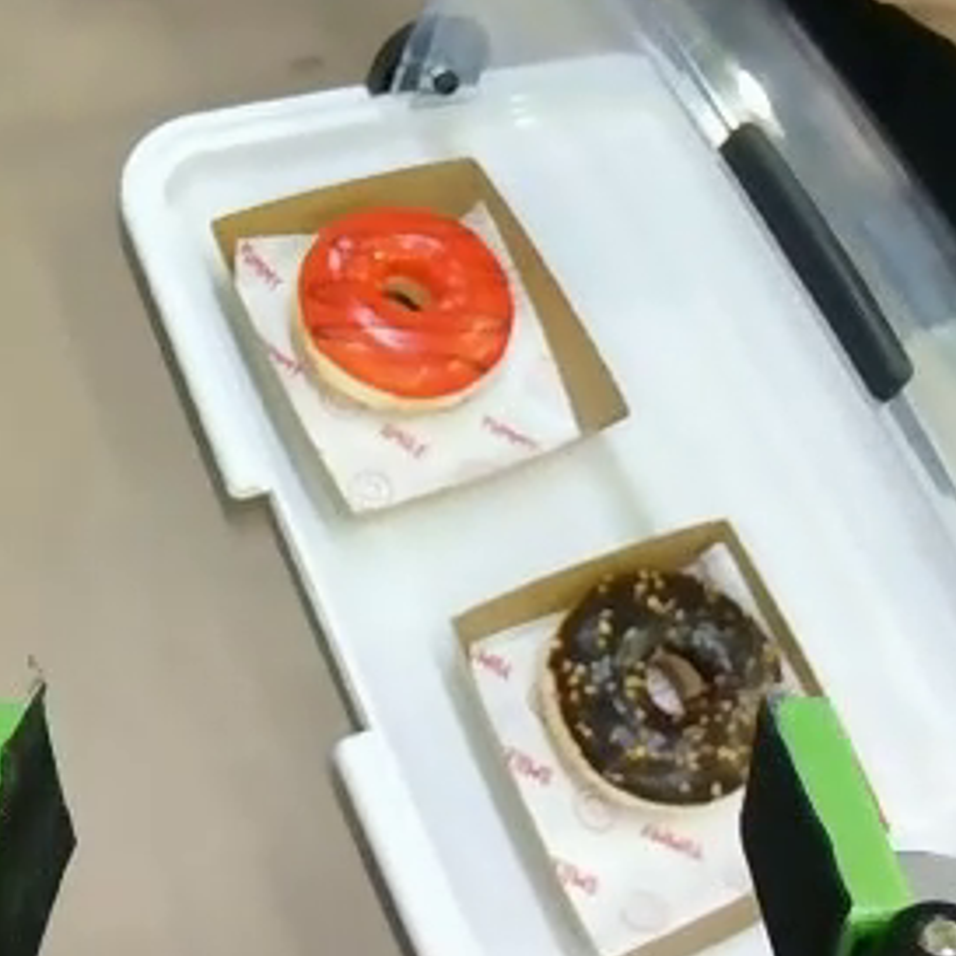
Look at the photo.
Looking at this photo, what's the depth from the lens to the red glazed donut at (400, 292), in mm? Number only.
522

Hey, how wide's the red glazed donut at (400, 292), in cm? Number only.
8.7

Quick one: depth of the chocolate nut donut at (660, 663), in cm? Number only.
45.2

